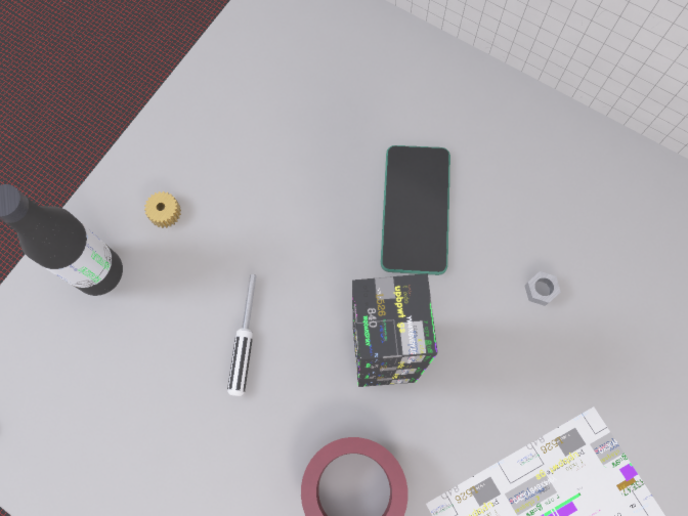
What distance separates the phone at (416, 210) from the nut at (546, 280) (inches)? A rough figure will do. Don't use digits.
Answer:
seven inches
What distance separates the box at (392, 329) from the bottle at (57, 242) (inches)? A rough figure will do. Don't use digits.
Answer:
thirteen inches
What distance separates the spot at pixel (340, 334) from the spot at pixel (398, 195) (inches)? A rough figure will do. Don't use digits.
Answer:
seven inches
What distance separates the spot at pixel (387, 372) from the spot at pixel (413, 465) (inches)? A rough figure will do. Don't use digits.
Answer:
six inches
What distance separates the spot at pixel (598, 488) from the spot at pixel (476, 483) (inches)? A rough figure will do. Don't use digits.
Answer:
five inches
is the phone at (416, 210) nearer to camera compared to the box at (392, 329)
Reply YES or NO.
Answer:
NO
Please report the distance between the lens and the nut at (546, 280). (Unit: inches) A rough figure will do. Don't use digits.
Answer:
thirty-one inches
